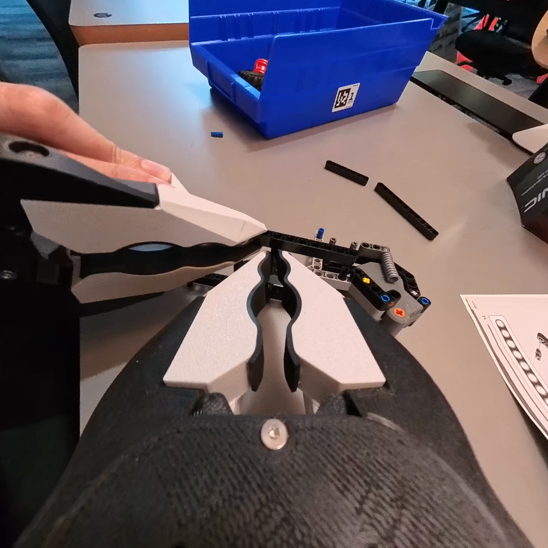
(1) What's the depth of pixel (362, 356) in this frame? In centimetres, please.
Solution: The depth is 7.1 centimetres.
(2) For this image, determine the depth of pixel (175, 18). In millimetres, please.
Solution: Around 502 millimetres.
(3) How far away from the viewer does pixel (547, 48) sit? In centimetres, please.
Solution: That's 27.7 centimetres.
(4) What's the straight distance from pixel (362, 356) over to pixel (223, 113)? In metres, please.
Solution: Looks like 0.394 metres.
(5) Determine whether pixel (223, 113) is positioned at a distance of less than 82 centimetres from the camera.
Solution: Yes
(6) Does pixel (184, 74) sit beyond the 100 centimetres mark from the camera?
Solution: No
